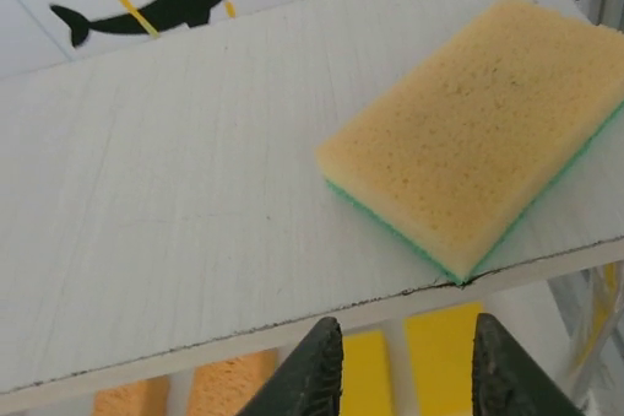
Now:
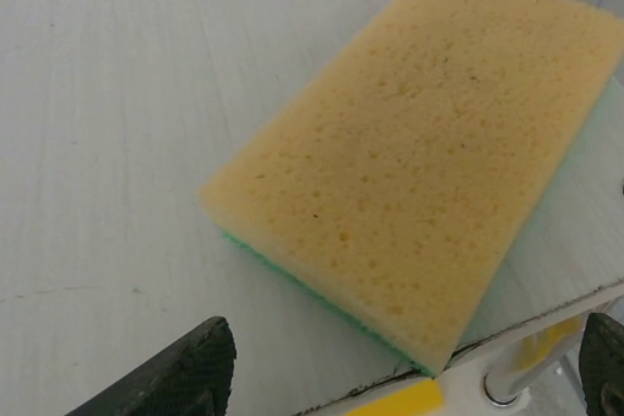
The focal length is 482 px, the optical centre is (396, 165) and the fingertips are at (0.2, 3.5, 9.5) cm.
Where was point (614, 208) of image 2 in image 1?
[623, 186]
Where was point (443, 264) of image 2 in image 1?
[469, 202]
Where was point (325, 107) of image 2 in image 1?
[403, 100]
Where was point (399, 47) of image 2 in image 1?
[461, 60]
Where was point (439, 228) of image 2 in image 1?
[471, 179]
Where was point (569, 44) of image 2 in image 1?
[593, 60]
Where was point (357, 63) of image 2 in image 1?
[429, 71]
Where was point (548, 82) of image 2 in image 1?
[571, 87]
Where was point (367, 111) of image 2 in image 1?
[432, 103]
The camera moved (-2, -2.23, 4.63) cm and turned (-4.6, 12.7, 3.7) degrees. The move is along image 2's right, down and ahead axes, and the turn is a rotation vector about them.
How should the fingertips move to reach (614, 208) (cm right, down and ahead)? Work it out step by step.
Same point in image 1: (623, 186)
Lens distortion: small
Without the rotation = (623, 186) rotated by (4.6, -12.7, -3.7) degrees = (503, 137)
Parallax in x = 503 − 614 = -111 px
Pixels from centre = 503 − 396 = 107 px
Depth = (focal length × move right − pixels from centre × move ahead) / parallax = (482 × (-2) − 107 × 4.63) / (-111) = (-964 − 495.41) / (-111) = -1459.41 / (-111) = 13.1 cm
Right of the camera = (x − centre x) × depth / focal length = (614 − 396) × 13.1 / 482 = 5.9 cm
Down from the camera = (y − centre y) × depth / focal length = (208 − 165) × 13.1 / 482 = 1.2 cm
From the fingertips = (right, down, depth) − fingertips = (5.9, 1.2, 13.1) − (0.2, 3.5, 9.5) = (5.7, -2.3, 3.6) cm
Between the fingers? no
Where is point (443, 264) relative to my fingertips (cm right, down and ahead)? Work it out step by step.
Same point in image 1: (469, 202)
Lens distortion: small
Without the rotation = (469, 202) rotated by (4.6, -12.7, -3.7) degrees = (362, 162)
Parallax in y = 162 − 264 = -102 px
Pixels from centre = 162 − 165 = -3 px
Depth = (focal length × move down − pixels from centre × move ahead) / parallax = (482 × (-2.23) − (-3) × 4.63) / (-102) = (-1074.86 − (-13.89)) / (-102) = -1060.97 / (-102) = 10.4 cm
Right of the camera = (x − centre x) × depth / focal length = (443 − 396) × 10.4 / 482 = 1.0 cm
Down from the camera = (y − centre y) × depth / focal length = (264 − 165) × 10.4 / 482 = 2.1 cm
From the fingertips = (right, down, depth) − fingertips = (1.0, 2.1, 10.4) − (0.2, 3.5, 9.5) = (0.8, -1.4, 0.9) cm
Between the fingers? maybe
